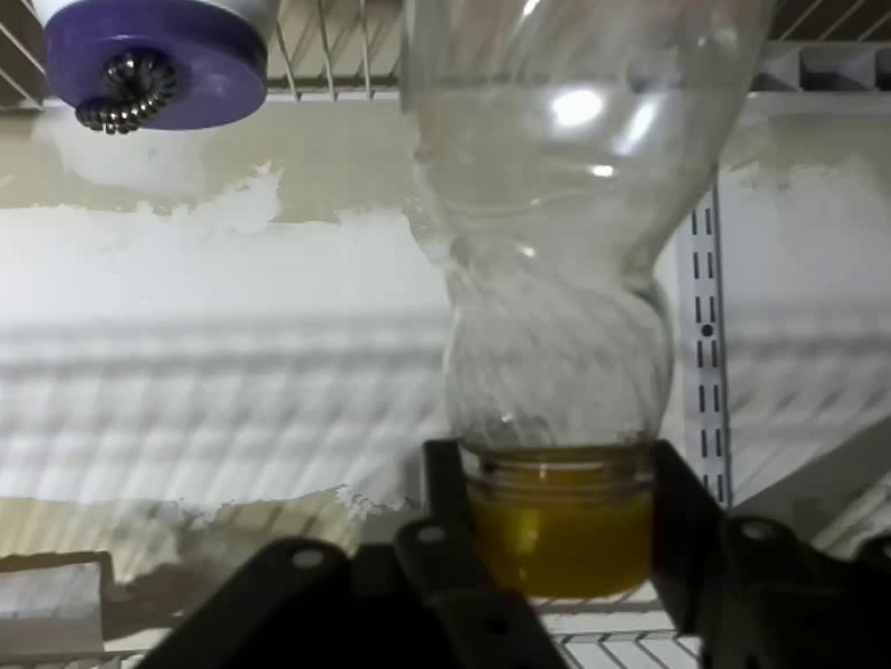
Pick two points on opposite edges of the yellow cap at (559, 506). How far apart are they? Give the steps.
Physical size ≈ 2.7 cm
Edges: (558, 599), (561, 448)
Apparent size = sqrt((561 - 558)^2 + (599 - 448)^2) = 151 px
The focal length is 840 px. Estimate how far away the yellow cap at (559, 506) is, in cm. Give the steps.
Depth = focal length * physical size / apparent size = 840 * 2.7 / 151 = 15.0 cm
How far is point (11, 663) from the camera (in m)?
0.57
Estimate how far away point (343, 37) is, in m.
0.51
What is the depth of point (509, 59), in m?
0.15
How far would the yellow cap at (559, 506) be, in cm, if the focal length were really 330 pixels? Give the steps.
Depth = focal length * physical size / apparent size = 330 * 2.7 / 151 = 5.9 cm
